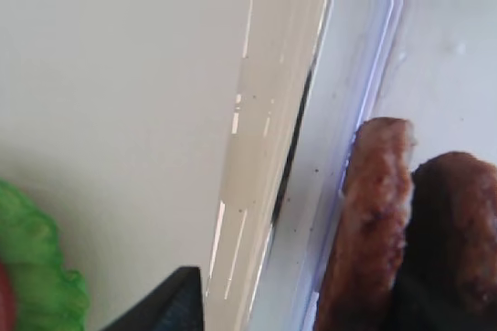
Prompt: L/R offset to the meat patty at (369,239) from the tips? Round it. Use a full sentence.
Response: The left-right offset of the meat patty at (369,239) with respect to the end effector is 2 cm right.

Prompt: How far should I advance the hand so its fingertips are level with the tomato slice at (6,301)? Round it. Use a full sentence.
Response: The fingertips would draw even with the tomato slice at (6,301) after a forward move of 5 cm.

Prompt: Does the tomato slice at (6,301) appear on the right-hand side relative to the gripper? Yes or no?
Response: no

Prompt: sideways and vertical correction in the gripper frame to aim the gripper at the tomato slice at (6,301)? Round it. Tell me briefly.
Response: Go 11 cm left and 3 cm down.

